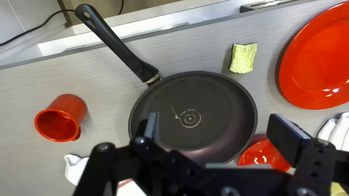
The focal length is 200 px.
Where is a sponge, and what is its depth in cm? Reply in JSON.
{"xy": [243, 58], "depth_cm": 44.5}
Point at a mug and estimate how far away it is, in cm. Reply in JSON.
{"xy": [61, 118], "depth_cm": 49.8}
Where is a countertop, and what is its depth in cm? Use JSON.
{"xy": [112, 82], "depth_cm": 47.9}
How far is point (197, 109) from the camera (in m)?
0.52
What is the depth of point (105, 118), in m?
0.53
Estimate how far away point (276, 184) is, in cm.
8.8
